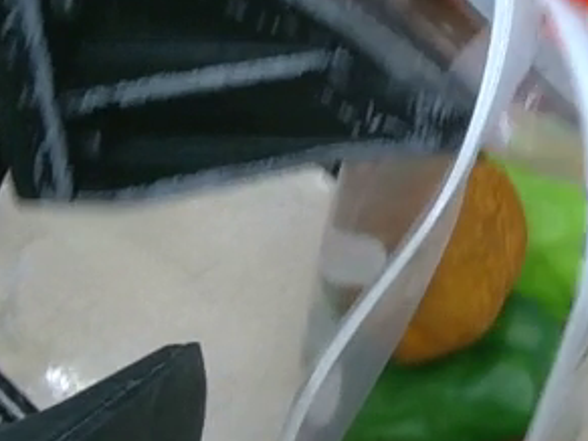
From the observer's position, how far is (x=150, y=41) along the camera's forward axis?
16.0 cm

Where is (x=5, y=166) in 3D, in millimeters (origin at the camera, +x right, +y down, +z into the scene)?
(-50, -10, 164)

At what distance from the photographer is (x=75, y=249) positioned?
0.421m

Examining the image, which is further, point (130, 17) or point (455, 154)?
point (455, 154)

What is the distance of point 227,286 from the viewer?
405 mm

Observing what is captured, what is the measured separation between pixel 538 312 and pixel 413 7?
0.630ft

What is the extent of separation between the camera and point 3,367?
418 millimetres

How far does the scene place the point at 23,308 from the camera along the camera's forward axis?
421 millimetres

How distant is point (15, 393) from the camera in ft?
1.367

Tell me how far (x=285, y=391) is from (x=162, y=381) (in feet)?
0.894

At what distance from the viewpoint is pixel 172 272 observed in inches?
16.17

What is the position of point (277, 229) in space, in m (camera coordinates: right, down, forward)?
(-0.006, 0.004, 0.404)

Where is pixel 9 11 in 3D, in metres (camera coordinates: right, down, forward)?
(-0.043, -0.032, 0.141)

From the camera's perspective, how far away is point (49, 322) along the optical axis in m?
0.418

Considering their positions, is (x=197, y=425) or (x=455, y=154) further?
(x=455, y=154)

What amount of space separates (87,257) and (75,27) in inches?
10.75

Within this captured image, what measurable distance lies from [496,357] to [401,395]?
0.031 metres

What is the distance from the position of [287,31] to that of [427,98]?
0.104 ft

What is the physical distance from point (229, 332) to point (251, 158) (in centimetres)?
23.6

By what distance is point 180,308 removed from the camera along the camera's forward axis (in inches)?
16.03
